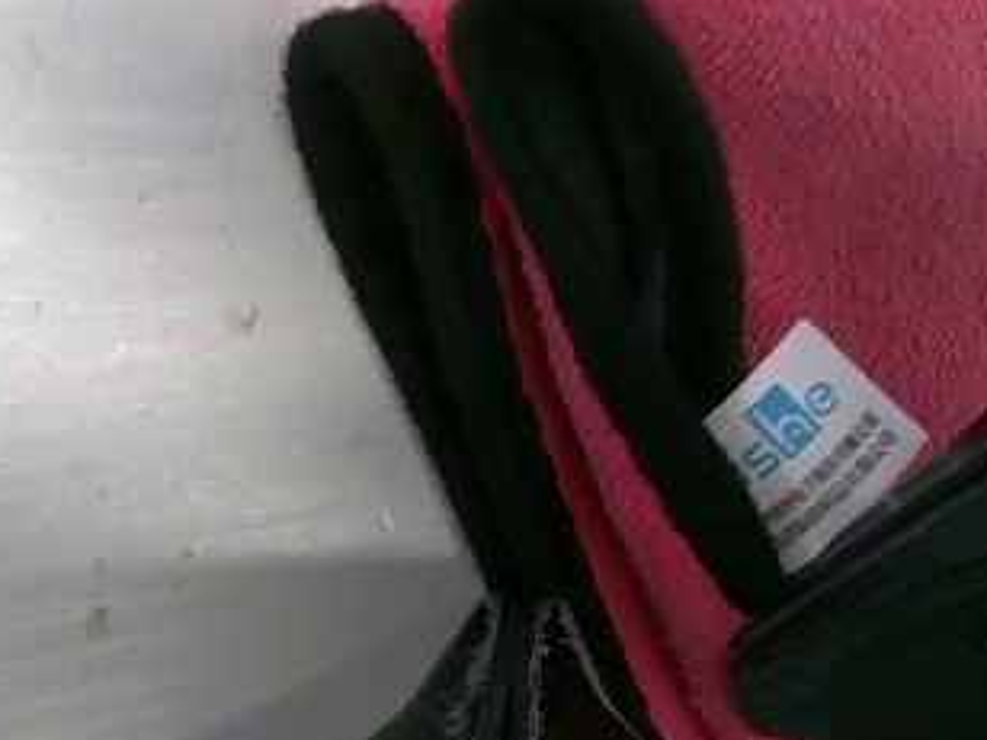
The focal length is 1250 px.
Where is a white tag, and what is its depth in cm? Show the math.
Position in the image: (818, 443)
Endpoints: (753, 499), (868, 379)
Apparent span = sqrt((868 - 753)**2 + (499 - 379)**2) = 166 px
True span ~ 1.9 cm
Depth = focal length * true span / apparent span = 1250 * 1.9 / 166 = 14.3 cm
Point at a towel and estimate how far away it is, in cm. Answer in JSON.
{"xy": [847, 81], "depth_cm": 15.0}
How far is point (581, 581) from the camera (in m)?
0.15
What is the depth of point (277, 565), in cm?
14.0
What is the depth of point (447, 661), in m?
0.12
